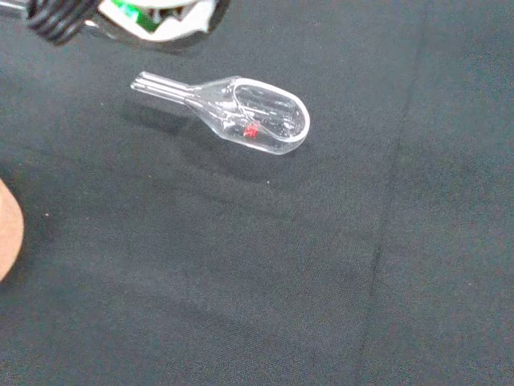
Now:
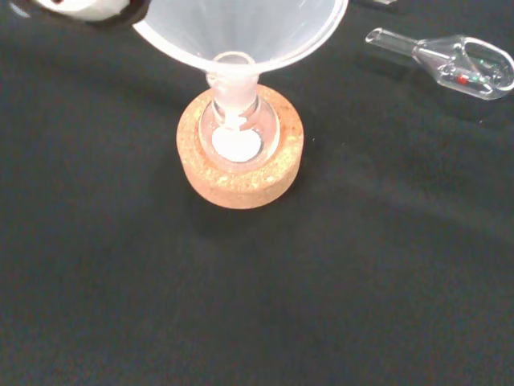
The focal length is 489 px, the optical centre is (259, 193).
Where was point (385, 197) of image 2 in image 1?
[131, 287]
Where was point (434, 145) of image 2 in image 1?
[206, 213]
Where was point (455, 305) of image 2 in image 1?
out of view
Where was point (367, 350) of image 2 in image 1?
out of view
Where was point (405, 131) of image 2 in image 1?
[173, 197]
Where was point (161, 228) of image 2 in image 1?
out of view
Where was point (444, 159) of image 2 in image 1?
[217, 231]
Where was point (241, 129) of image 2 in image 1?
out of view
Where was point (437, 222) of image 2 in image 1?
[196, 317]
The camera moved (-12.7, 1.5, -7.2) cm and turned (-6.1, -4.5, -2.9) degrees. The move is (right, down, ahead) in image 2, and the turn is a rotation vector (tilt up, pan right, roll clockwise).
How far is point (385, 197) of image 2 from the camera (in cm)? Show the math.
Match in image 1: (131, 287)
Lens distortion: small
With the camera's turn undone = (131, 287) rotated by (6.1, 4.5, 2.9) degrees = (170, 227)
Parallax in x = 170 - 385 = -215 px
Pixels from centre = 170 - 259 = -89 px
Depth = (focal length * move right - pixels from centre * move ahead) / parallax = (489 * (-12.7) - (-89) * (-7.2)) / (-215) = (-6210.3 - 640.8) / (-215) = -6851.1 / (-215) = 31.9 cm
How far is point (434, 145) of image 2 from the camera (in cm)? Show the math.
Match in image 1: (206, 213)
Lens distortion: small
With the camera's turn undone = (206, 213) rotated by (6.1, 4.5, 2.9) degrees = (245, 159)
Parallax in x = 245 - 434 = -189 px
Pixels from centre = 245 - 259 = -14 px
Depth = (focal length * move right - pixels from centre * move ahead) / parallax = (489 * (-12.7) - (-14) * (-7.2)) / (-189) = (-6210.3 - 100.8) / (-189) = -6311.1 / (-189) = 33.4 cm
